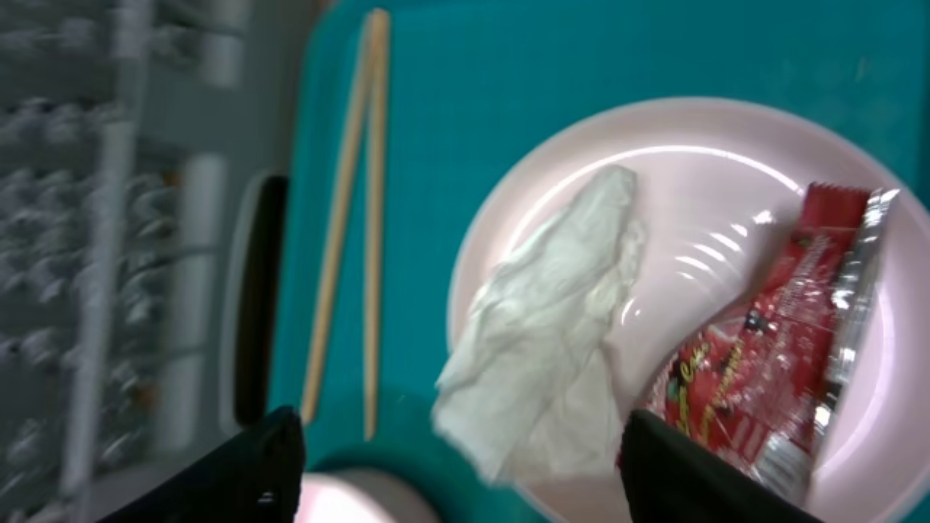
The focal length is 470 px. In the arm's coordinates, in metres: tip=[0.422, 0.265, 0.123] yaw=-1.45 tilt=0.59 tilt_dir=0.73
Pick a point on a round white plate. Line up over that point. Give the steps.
Round white plate: at (728, 157)
Spot straight below the gripper: (557, 352)
Offset right in the image ~ 0.067 m
Offset up in the image ~ 0.080 m
Image right, in the arm's axes = (cos(yaw), sin(yaw)) = (cos(-1.45), sin(-1.45)) = (0.121, -0.993)
Image up, in the arm's axes = (-sin(yaw), cos(yaw)) = (0.993, 0.121)
Move = offset right * image right + offset up * image up = 0.067 * (0.121, -0.993) + 0.080 * (0.993, 0.121) = (0.088, -0.057) m
New position = tip + move = (0.422, 0.265) + (0.088, -0.057) = (0.510, 0.208) m
Length of the move = sqrt(0.088**2 + (-0.057)**2) = 0.105 m
Lined up already (within 0.02 m)? 0.105 >= 0.02, so no
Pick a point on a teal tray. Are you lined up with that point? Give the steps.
Teal tray: at (512, 66)
Spot straight below the gripper: (557, 352)
Offset right in the image ~ -0.028 m
Offset up in the image ~ 0.141 m
Image right, in the arm's axes = (cos(yaw), sin(yaw)) = (cos(-1.45), sin(-1.45)) = (0.121, -0.993)
Image up, in the arm's axes = (-sin(yaw), cos(yaw)) = (0.993, 0.121)
Move = offset right * image right + offset up * image up = -0.028 * (0.121, -0.993) + 0.141 * (0.993, 0.121) = (0.137, 0.045) m
New position = tip + move = (0.422, 0.265) + (0.137, 0.045) = (0.559, 0.310) m
Length of the move = sqrt(0.137**2 + 0.045**2) = 0.144 m
Lined up (within 0.02 m)? 0.144 >= 0.02, so no
